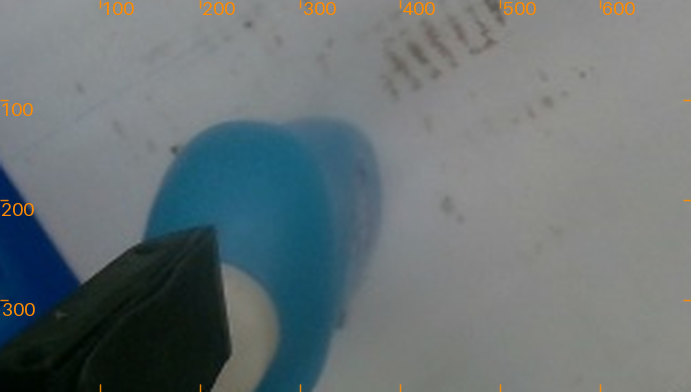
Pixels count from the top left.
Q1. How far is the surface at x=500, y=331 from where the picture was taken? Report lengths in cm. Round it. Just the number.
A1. 31

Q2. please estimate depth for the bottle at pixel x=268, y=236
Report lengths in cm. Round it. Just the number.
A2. 15

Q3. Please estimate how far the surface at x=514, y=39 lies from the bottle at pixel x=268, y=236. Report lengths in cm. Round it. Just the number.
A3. 20

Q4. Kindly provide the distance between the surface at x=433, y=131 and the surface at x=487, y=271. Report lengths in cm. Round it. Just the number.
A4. 8

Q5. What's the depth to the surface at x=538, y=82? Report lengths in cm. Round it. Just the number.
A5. 29

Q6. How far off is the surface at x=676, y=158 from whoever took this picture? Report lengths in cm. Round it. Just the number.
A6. 29

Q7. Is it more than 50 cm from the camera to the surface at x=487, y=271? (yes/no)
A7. no

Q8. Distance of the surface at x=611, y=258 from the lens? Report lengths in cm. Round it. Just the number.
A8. 30

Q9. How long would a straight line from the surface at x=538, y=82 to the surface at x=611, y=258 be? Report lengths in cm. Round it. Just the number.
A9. 10

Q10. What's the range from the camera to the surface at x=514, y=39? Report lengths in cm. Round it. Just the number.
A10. 29

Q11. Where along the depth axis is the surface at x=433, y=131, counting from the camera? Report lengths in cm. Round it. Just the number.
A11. 30

